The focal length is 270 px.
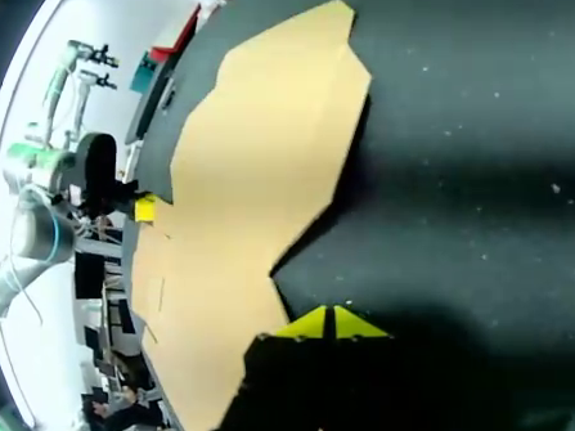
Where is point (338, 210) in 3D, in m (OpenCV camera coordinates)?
(0.022, -0.002, 0.114)

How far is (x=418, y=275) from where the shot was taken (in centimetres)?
8.2

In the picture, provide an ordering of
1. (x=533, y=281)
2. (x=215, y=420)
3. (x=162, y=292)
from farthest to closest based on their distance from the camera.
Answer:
(x=162, y=292), (x=215, y=420), (x=533, y=281)

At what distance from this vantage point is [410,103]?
0.312 feet

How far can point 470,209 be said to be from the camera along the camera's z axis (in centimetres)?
7.2

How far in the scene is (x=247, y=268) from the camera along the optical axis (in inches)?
6.09

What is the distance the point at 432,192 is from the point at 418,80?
51 mm

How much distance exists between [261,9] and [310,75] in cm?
20.9

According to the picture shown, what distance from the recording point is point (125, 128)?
2.568 m

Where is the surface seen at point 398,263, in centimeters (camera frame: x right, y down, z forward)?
(3.9, 1.7, 8.9)

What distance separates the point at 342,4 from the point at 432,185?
14.4cm

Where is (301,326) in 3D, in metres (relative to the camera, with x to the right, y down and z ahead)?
(0.004, 0.039, 0.090)

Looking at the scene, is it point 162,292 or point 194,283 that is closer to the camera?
point 194,283

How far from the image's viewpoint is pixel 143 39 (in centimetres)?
233.8

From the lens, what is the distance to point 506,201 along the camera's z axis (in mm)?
63

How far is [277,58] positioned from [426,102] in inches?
5.35

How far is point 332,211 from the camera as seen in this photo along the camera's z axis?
0.117m

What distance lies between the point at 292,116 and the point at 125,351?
373.7 centimetres

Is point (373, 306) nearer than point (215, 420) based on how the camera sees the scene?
Yes

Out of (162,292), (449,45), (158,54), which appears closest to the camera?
(449,45)

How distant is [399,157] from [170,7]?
3725 mm

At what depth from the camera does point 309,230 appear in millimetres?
125

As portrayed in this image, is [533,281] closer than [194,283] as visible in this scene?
Yes
